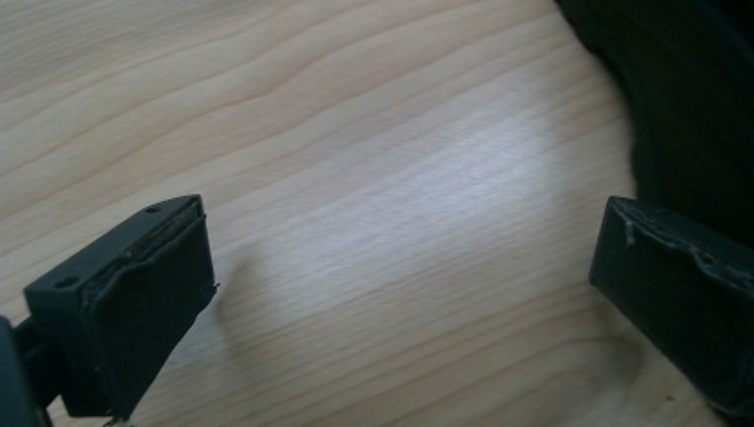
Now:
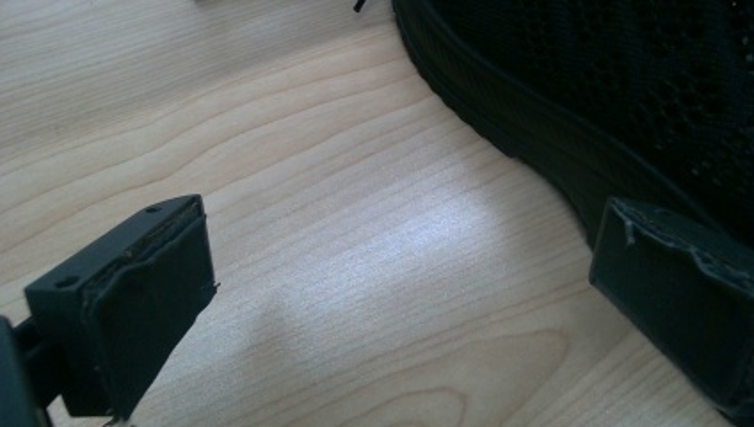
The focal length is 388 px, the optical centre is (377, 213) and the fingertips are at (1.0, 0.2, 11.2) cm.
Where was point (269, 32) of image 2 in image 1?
out of view
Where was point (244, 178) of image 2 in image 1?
[358, 95]
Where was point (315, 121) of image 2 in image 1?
[435, 32]
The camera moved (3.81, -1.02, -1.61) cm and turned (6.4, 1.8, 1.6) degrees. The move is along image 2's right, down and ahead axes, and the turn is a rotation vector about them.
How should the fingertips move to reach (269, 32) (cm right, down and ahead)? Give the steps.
In image 1: out of view, so can't triangulate
Depth by eye ≈ 17.4 cm
Right of the camera = (x - centre x) × depth / focal length = (269 - 377) × 17.4 / 388 = -4.8 cm
Down from the camera = (y - centre y) × depth / focal length = (32 - 213) × 17.4 / 388 = -8.1 cm
From the fingertips = (right, down, depth) - fingertips = (-4.8, -8.1, 17.4) - (1.0, 0.2, 11.2) = (-5.8, -8.3, 6.2) cm
Between the fingers? no
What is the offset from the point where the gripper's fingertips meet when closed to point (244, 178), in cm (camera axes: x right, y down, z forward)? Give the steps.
In image 1: (358, 95)
Lens distortion: small
Corrected for the turn = (358, 95) rotated by (-6.4, -1.8, -1.6) degrees = (344, 142)
Disparity in x = 344 - 244 = 100 px
Pixels from centre = 344 - 377 = -33 px
Depth = (focal length × move right - pixels from centre × move ahead) / disparity = (388 × 3.81 - (-33) × (-1.61)) / 100 = (1478.28 - 53.13) / 100 = 1425.15 / 100 = 14.3 cm
Right of the camera = (x - centre x) × depth / focal length = (244 - 377) × 14.3 / 388 = -4.9 cm
Down from the camera = (y - centre y) × depth / focal length = (178 - 213) × 14.3 / 388 = -1.3 cm
From the fingertips = (right, down, depth) - fingertips = (-4.9, -1.3, 14.3) - (1.0, 0.2, 11.2) = (-5.9, -1.5, 3.1) cm
Between the fingers? no
